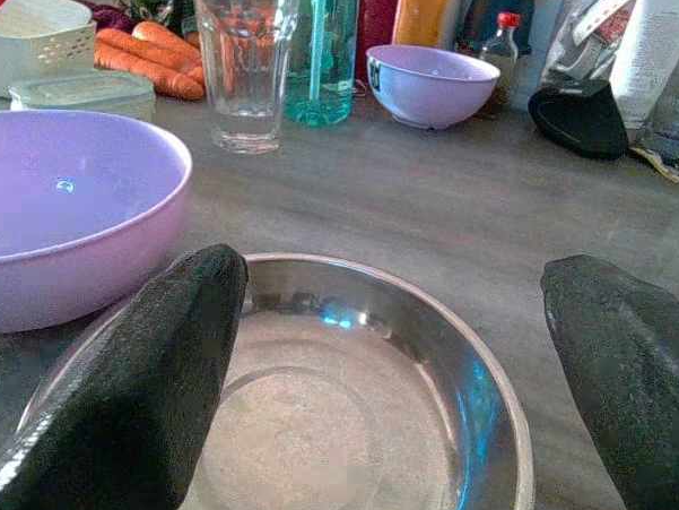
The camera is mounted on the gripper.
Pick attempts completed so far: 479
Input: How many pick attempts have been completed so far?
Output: 479 pick attempts
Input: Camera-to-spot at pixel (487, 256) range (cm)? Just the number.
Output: 28.8
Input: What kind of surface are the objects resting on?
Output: They are resting on a greyish countertop.
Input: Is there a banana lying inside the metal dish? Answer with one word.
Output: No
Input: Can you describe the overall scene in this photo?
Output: Two dark gripper fingers reach over a cluttered counter, with a round, shiny metal dish below them. Purple bowls sit to the left and further back, and a clear drinking glass stands near the back. Carrots, bottles and other kitchen items are gathered along the far edge.
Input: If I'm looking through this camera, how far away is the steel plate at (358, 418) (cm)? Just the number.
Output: 17.9
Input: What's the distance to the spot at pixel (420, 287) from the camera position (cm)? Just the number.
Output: 25.2
